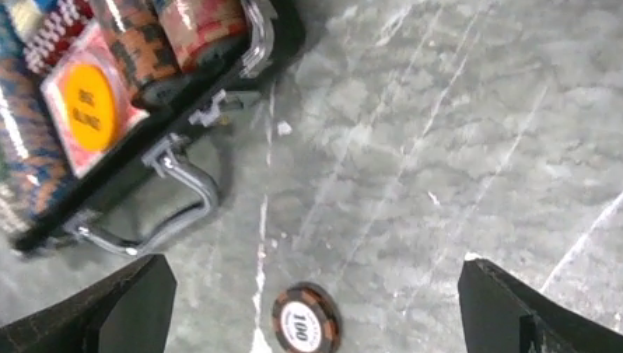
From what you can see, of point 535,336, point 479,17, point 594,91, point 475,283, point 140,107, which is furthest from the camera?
point 140,107

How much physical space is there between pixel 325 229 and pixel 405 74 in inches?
3.32

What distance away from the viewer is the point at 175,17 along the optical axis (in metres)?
0.261

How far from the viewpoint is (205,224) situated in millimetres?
348

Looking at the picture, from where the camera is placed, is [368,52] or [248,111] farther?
[248,111]

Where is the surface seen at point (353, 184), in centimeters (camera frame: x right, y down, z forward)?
(1.9, 0.4, 27.4)

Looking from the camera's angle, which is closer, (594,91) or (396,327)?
(594,91)

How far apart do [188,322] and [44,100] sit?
6.63 inches

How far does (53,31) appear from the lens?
1.206 feet

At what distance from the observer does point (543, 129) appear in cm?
21.3

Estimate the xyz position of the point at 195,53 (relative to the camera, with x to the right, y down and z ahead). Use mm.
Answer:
(-49, -52, 262)

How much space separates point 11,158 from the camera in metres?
0.390

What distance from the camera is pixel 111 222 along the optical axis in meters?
0.408

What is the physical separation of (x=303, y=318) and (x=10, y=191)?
0.750 feet

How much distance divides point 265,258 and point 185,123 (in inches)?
3.20

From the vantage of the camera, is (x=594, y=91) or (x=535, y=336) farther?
(x=594, y=91)

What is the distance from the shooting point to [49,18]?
1.208 ft

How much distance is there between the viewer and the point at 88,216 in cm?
37.2

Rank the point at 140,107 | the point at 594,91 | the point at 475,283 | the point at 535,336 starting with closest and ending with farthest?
1. the point at 535,336
2. the point at 475,283
3. the point at 594,91
4. the point at 140,107

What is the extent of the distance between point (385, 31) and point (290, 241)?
0.377 feet

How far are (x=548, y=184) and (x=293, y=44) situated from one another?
0.120 meters

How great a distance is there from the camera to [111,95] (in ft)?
1.076

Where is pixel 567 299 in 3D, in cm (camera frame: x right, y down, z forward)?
(9.4, 4.5, 21.7)
